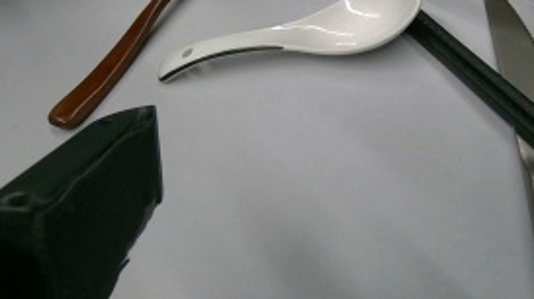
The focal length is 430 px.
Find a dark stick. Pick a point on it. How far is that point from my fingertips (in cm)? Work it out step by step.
Where the fingertips would meet: at (348, 114), depth: about 11.2 cm
Dark stick: at (488, 85), depth: about 17.3 cm
Ahead = object depth - fingertip depth = 17.3 - 11.2 = 6.1 cm
Right of the fingertips: about 6.2 cm
Down from the fingertips: about -0.9 cm
Distance = sqrt(ahead^2 + right^2 + down^2) = sqrt(6.1^2 + 6.2^2 + (-0.9)^2) = 8.7 cm
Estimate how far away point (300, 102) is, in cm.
19.1
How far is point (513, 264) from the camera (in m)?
0.129
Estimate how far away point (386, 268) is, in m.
0.135
